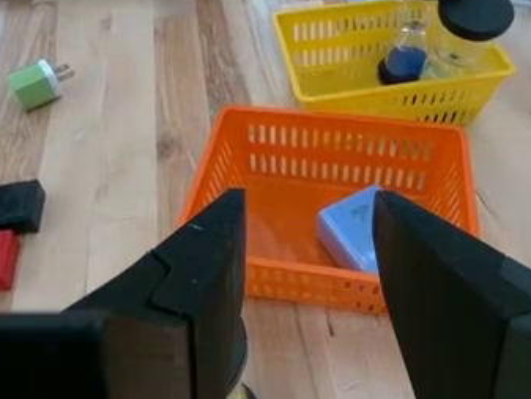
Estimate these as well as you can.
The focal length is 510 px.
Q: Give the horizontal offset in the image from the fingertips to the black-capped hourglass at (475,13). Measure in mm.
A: right 120 millimetres
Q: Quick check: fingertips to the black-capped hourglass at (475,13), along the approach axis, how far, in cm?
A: 22.4 centimetres
